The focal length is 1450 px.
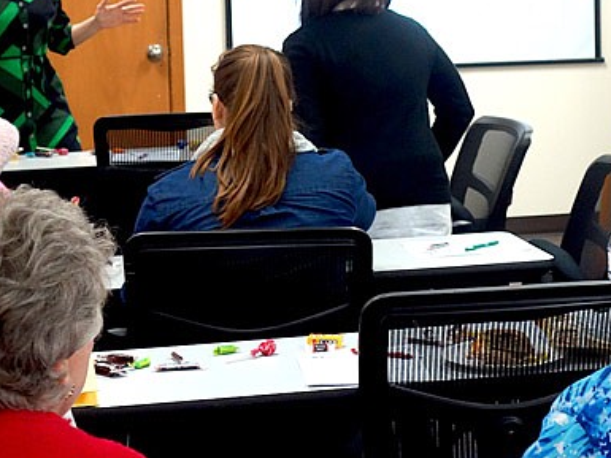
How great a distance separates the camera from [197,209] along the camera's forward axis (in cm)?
345

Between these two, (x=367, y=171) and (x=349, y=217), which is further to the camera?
(x=367, y=171)

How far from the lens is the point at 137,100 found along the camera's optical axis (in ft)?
25.7

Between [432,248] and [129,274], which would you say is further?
[432,248]

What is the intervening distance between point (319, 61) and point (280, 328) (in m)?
1.19

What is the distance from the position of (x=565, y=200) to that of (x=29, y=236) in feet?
22.3

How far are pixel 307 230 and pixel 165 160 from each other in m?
2.12

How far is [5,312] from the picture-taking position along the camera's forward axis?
1543 millimetres

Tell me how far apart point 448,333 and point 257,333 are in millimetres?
934

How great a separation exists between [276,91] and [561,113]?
190 inches

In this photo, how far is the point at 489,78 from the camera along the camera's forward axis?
26.1 feet

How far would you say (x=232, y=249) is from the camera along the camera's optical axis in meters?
3.16

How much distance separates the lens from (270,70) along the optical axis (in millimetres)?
3470

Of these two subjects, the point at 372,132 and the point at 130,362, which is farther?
the point at 372,132

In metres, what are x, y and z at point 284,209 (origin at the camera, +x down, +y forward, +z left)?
(-0.05, 3.44, 0.05)

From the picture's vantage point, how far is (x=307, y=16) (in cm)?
424

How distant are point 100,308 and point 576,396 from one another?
545 millimetres

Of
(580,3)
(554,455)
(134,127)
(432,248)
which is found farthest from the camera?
(580,3)

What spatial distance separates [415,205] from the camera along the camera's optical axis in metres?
4.41

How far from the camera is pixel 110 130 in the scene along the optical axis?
516 cm

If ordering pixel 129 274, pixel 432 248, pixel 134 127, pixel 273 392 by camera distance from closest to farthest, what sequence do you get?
pixel 273 392, pixel 129 274, pixel 432 248, pixel 134 127

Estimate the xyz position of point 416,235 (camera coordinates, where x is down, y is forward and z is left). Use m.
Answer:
(0.02, 4.45, -0.34)

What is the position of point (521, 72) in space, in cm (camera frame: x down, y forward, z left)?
(-87, 799, -120)
